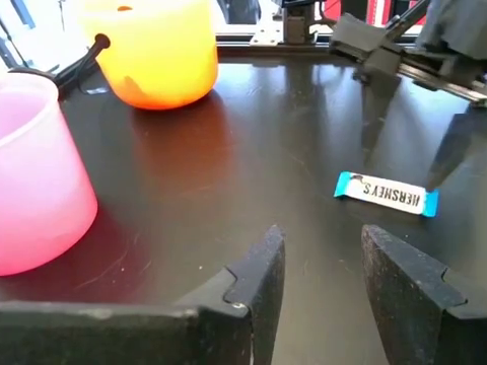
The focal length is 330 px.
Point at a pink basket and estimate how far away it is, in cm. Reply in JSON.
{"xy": [26, 202], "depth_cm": 23.6}
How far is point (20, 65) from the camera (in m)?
2.473
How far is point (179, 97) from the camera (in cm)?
43.1
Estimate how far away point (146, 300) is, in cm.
24.7
